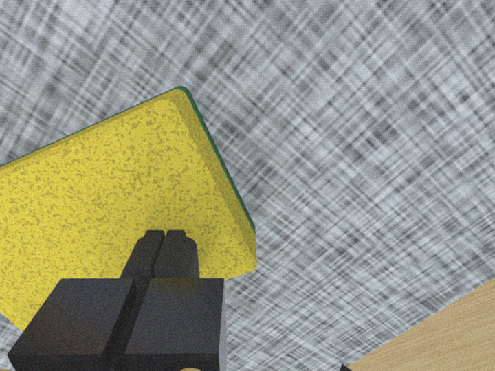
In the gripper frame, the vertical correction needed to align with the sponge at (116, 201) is twenty-two millimetres up.
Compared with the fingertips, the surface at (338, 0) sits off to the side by fifty-nine millimetres to the right.
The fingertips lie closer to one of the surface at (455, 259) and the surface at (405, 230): the surface at (405, 230).
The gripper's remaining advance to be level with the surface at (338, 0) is thirty-two millimetres.
